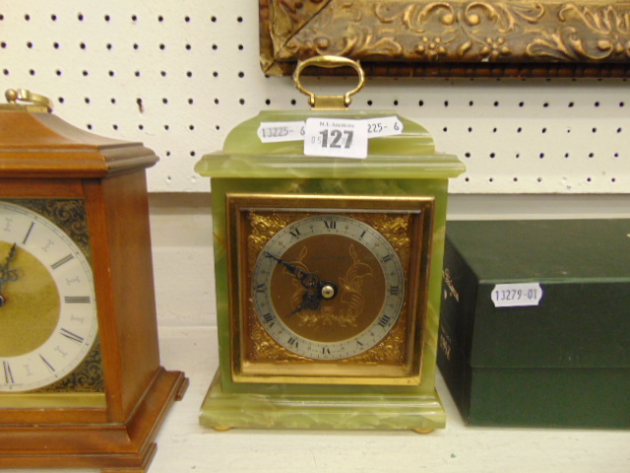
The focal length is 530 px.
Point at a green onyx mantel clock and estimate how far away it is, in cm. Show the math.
Pixel: (326, 269)
Endpoints: (323, 426), (335, 59)
Apparent size = sqrt((335 - 323)**2 + (426 - 59)**2) = 367 px
Physical size ~ 21.0 cm
Depth = focal length * physical size / apparent size = 530 * 21.0 / 367 = 30.3 cm
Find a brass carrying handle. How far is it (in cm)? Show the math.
Pixel: (329, 99)
Endpoints: (293, 79), (362, 85)
Apparent size = sqrt((362 - 293)**2 + (85 - 79)**2) = 69 px
Physical size ~ 4.0 cm
Depth = focal length * physical size / apparent size = 530 * 4.0 / 69 = 30.7 cm
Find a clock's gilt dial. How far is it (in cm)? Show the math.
Pixel: (328, 287)
Endpoints: (253, 289), (403, 285)
Apparent size = sqrt((403 - 253)**2 + (289 - 285)**2) = 150 px
Physical size ~ 8.6 cm
Depth = focal length * physical size / apparent size = 530 * 8.6 / 150 = 30.4 cm
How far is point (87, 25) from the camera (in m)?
0.375
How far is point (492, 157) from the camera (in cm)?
40.3
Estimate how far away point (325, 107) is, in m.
0.309
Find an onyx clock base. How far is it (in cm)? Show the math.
Pixel: (322, 410)
Endpoints: (202, 408), (444, 414)
Apparent size = sqrt((444 - 202)**2 + (414 - 408)**2) = 242 px
Physical size ~ 14.3 cm
Depth = focal length * physical size / apparent size = 530 * 14.3 / 242 = 31.3 cm
